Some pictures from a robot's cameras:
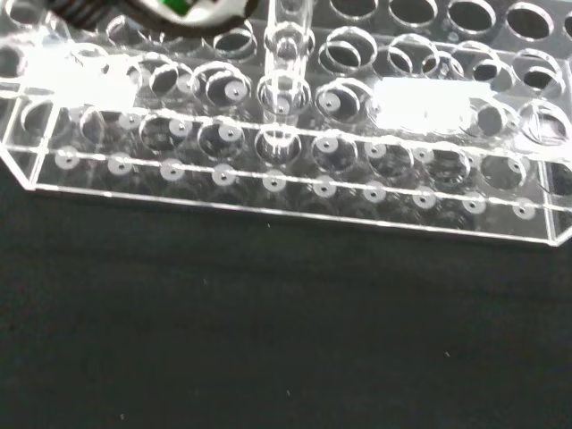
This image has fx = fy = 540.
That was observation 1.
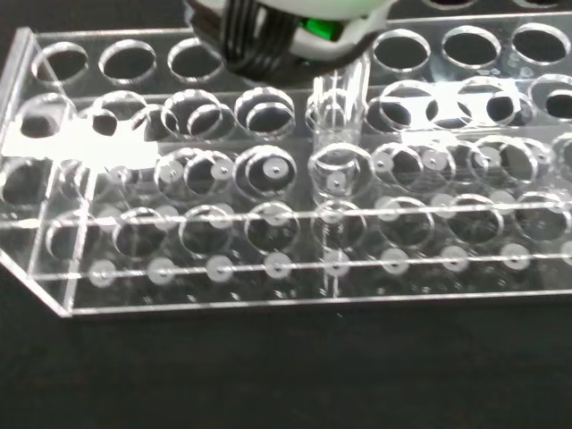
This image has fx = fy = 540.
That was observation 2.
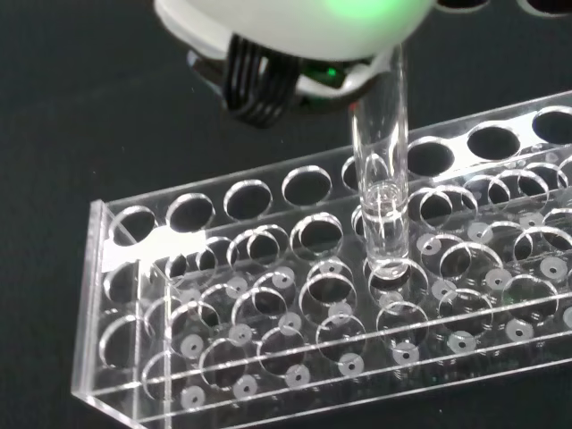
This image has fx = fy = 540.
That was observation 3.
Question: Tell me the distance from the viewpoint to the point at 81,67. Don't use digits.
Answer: forty-one centimetres

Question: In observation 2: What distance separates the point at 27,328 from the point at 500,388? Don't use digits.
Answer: eighteen centimetres

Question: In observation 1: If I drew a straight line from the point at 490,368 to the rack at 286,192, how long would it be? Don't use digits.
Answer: twelve centimetres

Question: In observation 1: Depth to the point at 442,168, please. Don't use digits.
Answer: twenty-three centimetres

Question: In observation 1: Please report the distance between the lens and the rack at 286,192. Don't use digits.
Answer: twenty-six centimetres

